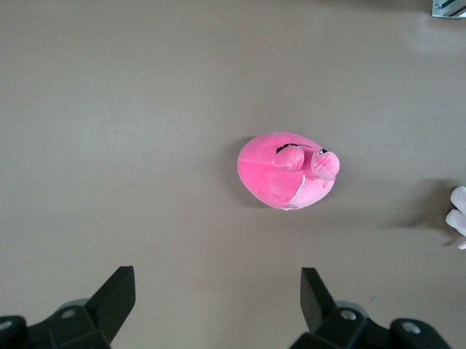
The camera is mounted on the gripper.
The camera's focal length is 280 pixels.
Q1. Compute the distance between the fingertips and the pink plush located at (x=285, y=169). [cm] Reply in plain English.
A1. Straight-line range from the fingertips to the pink plush located at (x=285, y=169): 31.3cm.

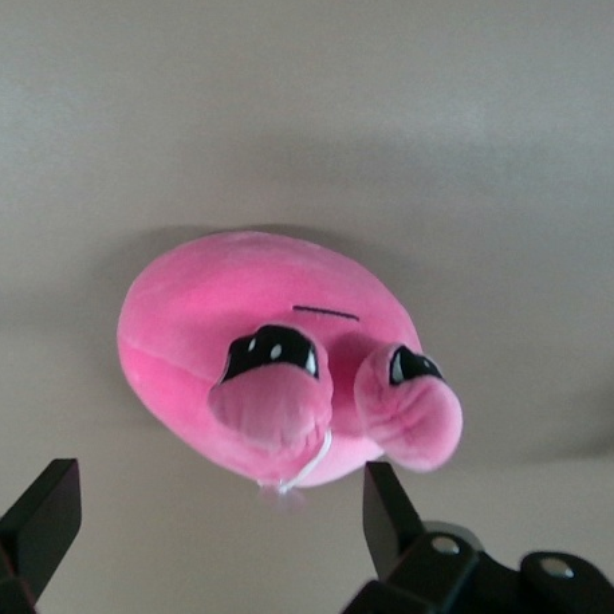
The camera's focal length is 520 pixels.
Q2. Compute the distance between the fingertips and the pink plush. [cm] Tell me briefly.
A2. Straight-line range from the fingertips to the pink plush: 7.3cm.

